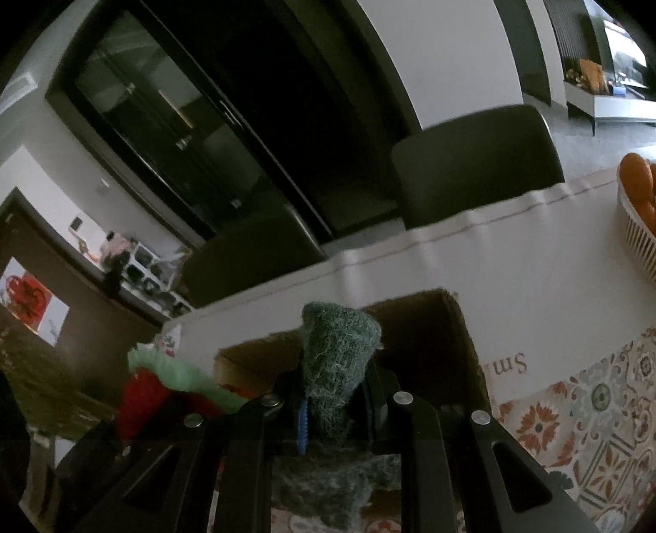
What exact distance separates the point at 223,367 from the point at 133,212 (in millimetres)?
1674

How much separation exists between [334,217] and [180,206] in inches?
39.94

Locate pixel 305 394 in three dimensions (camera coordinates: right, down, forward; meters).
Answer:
(-0.008, 0.043, 0.079)

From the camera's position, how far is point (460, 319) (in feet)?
0.486

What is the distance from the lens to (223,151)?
1.229m

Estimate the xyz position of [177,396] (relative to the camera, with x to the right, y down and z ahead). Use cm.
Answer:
(-8.0, 6.6, 10.5)

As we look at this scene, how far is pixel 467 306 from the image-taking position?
0.965 ft

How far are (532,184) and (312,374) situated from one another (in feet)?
1.721

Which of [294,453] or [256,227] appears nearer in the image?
[294,453]

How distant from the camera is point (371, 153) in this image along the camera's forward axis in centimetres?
129.1

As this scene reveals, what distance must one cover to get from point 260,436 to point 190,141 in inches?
59.91

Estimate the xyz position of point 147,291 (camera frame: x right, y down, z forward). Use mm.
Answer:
(-1379, 169, 1604)

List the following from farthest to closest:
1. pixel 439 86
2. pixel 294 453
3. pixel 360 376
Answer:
pixel 439 86, pixel 360 376, pixel 294 453

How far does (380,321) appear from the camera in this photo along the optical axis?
0.632 ft

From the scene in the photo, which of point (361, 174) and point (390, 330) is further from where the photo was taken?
point (361, 174)

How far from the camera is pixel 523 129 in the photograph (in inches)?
12.96

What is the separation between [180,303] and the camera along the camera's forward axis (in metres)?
1.740

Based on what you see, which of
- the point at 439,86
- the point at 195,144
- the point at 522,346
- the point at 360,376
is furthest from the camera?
the point at 195,144

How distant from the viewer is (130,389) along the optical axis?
0.101 m

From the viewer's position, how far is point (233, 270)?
21.61 inches

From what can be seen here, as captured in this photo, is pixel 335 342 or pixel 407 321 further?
pixel 407 321

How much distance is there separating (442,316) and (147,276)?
1.892m

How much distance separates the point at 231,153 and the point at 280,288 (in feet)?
3.575
